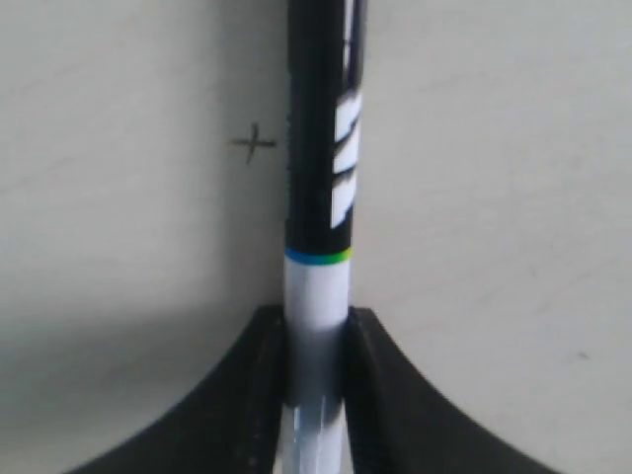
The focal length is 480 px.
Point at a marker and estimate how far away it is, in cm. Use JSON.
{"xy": [326, 39], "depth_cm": 8.3}
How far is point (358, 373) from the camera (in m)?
0.093
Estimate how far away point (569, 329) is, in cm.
12.7
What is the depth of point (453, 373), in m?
0.131
